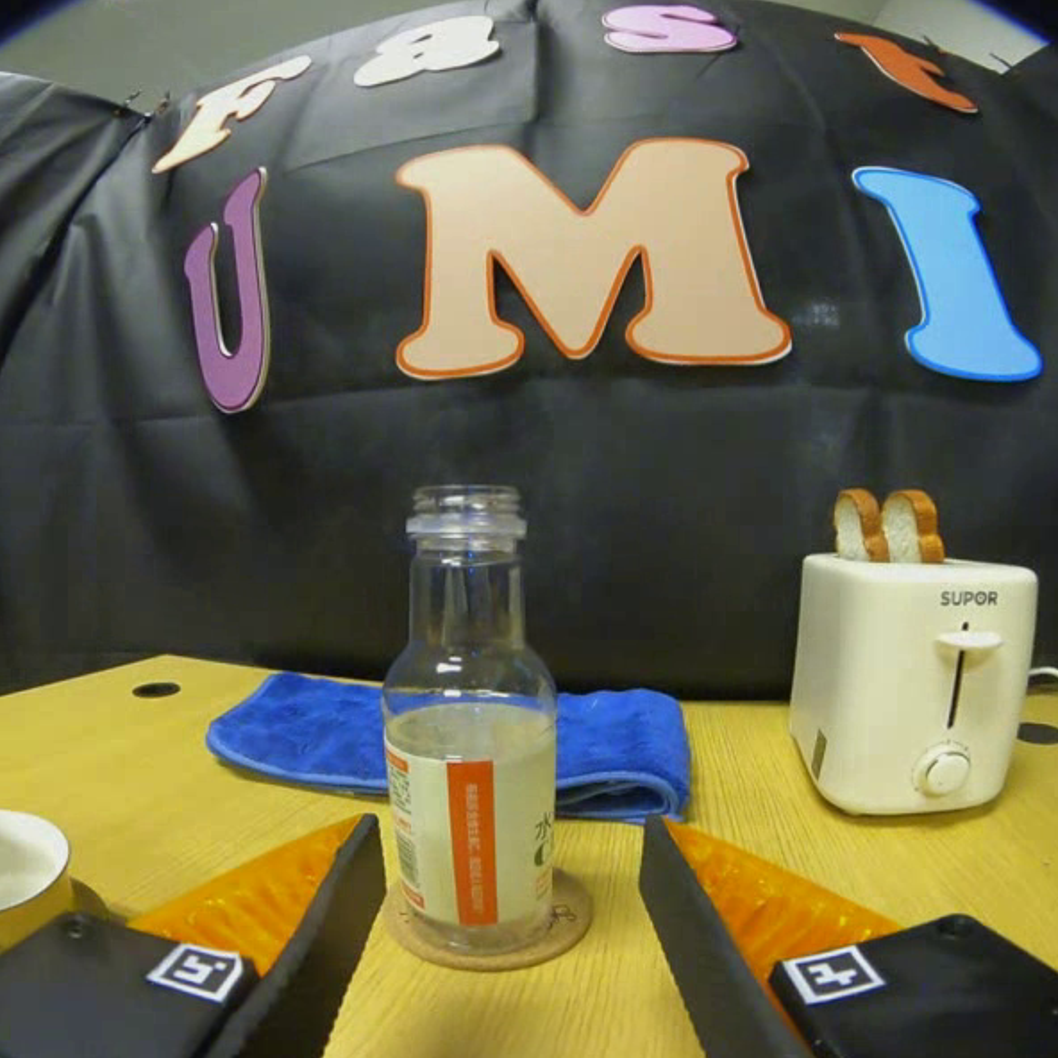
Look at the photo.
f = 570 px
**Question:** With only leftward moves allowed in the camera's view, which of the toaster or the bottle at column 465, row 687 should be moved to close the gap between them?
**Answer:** The toaster.

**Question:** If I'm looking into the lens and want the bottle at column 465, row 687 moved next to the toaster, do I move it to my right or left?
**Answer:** Left.

